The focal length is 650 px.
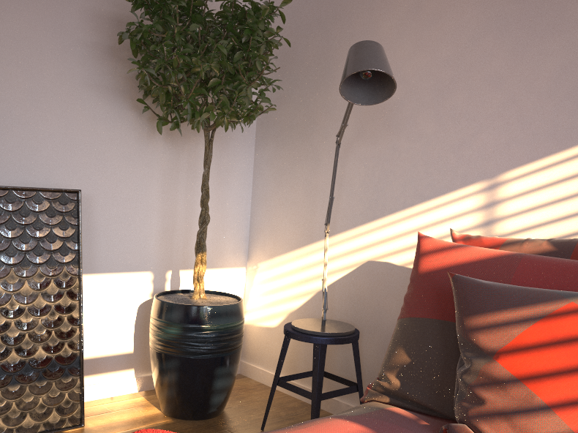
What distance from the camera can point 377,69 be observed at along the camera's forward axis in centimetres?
213

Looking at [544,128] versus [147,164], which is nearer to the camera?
[544,128]

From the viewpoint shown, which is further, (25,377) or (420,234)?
(25,377)

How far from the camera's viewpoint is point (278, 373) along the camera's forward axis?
282 centimetres

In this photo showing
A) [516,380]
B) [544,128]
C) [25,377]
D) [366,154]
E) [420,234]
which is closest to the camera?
[516,380]

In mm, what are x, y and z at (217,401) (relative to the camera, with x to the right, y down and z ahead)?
(-327, 846, 2937)

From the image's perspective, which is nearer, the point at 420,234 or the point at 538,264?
the point at 538,264

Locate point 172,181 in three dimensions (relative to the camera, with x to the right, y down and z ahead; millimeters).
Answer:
(-591, -179, 3308)

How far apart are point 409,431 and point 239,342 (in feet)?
5.09

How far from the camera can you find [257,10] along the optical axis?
2790mm

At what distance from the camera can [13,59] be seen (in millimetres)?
2758

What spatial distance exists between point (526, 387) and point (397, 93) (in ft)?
5.60

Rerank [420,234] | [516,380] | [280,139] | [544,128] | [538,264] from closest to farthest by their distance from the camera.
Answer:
[516,380] < [538,264] < [420,234] < [544,128] < [280,139]

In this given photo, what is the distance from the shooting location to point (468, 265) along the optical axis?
1941 millimetres

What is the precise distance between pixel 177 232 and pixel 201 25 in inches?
41.9

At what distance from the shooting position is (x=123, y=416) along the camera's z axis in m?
2.92

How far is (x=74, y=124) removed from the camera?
116 inches

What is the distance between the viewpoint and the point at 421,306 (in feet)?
6.35

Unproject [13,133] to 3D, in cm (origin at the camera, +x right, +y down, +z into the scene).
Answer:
(-117, -35, 278)

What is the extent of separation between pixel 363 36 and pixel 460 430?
6.75 ft

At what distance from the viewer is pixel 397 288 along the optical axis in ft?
9.39

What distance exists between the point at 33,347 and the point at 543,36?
233 centimetres

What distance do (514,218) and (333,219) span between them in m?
0.96
